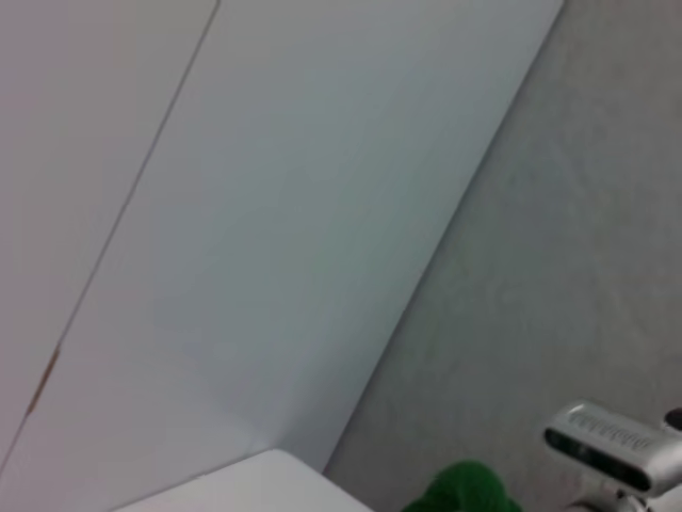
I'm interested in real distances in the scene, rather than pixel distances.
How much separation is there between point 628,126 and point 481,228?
0.287 metres

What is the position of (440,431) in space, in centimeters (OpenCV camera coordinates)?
(19.6, 31.8, 119.9)

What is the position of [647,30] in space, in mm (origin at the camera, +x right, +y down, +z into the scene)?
(505, -368, 1056)

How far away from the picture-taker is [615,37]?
1.074 metres

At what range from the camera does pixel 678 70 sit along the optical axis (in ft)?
3.407

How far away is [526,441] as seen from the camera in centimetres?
113.6

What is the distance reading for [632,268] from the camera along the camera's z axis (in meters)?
1.067

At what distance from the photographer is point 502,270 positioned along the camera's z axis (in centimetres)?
115.3

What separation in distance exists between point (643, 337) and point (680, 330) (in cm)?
5.5

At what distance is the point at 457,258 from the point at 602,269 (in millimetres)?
242

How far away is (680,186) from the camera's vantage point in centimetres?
104.0

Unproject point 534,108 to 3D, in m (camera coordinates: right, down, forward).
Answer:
(0.345, -0.260, 1.127)

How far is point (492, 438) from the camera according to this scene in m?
1.160

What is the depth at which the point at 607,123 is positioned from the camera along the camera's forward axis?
108.1 centimetres

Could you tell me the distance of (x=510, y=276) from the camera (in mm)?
1147

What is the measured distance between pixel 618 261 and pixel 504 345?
234 mm

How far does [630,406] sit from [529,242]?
312 mm

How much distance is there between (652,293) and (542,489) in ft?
1.242
